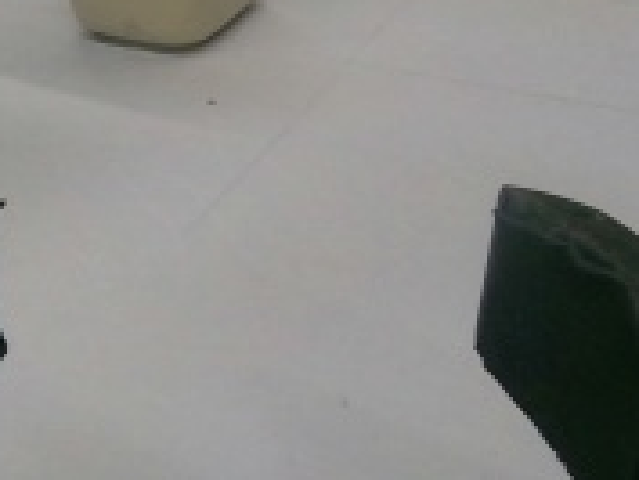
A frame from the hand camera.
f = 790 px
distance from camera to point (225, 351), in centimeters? I'd say 22.0 cm.
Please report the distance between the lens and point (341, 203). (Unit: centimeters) Depth: 27.1 cm.
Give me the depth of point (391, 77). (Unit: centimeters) Roughly 33.7 cm.
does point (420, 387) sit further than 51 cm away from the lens no
